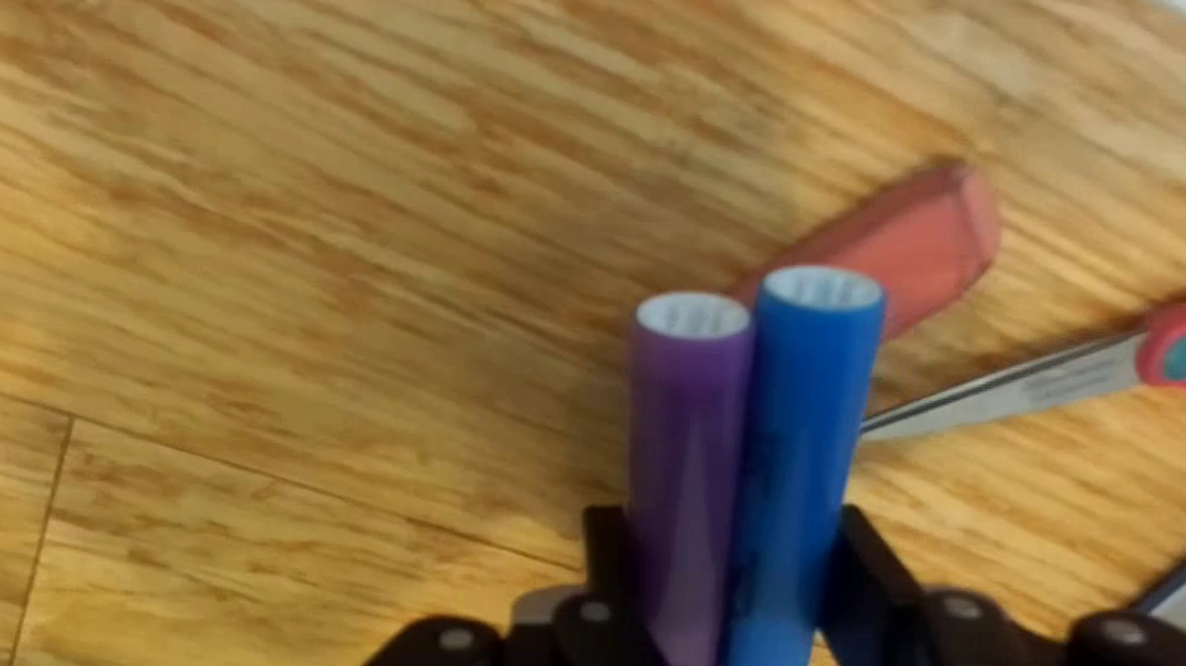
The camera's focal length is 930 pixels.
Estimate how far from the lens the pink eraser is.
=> ~0.155 meters
